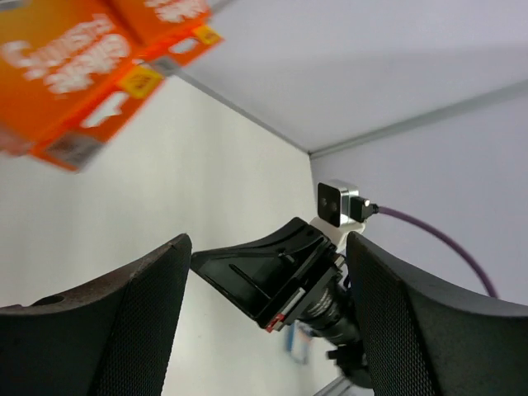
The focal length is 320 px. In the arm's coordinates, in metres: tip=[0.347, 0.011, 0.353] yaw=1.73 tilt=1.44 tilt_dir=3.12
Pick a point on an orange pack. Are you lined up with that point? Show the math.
Orange pack: pixel (74, 84)
Spot straight below the gripper: (0, 306)
Gap right in the picture ≈ -0.076 m (measured parallel to the ground, though from here the point appears right of the landing spot)
Gap up in the picture ≈ 0.075 m
Picture right, in the arm's axes = (cos(yaw), sin(yaw)) = (cos(1.73), sin(1.73)) = (-0.159, 0.987)
Picture up, in the arm's axes = (-sin(yaw), cos(yaw)) = (-0.987, -0.159)
Move = gap right * picture right + gap up * picture up = -0.076 * (-0.159, 0.987) + 0.075 * (-0.987, -0.159) = (-0.062, -0.087) m
Target = tip + move = (0.347, 0.011) + (-0.062, -0.087) = (0.285, -0.076) m
Length of the move = sqrt((-0.062)^2 + (-0.087)^2) = 0.107 m
Lined up (within 0.02 m)? 0.107 >= 0.02, so no
